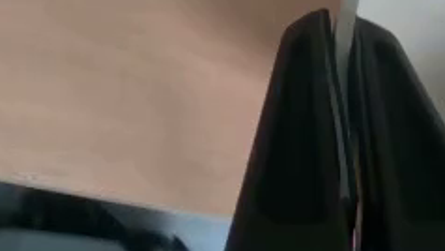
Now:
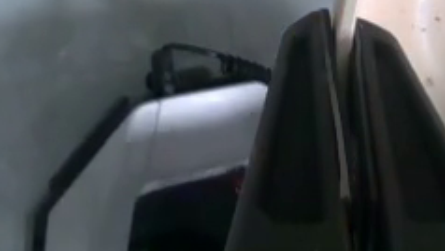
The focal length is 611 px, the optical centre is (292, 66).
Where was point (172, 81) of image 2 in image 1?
[43, 216]
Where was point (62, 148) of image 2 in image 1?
out of view
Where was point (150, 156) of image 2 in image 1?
out of view
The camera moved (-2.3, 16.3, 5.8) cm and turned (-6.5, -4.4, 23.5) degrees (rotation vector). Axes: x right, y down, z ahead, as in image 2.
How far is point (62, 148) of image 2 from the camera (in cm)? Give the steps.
Same point in image 1: out of view, so can't triangulate
Depth by eye ~ 79.6 cm
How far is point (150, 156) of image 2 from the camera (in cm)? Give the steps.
Same point in image 1: out of view, so can't triangulate
Depth by eye ~ 62.7 cm
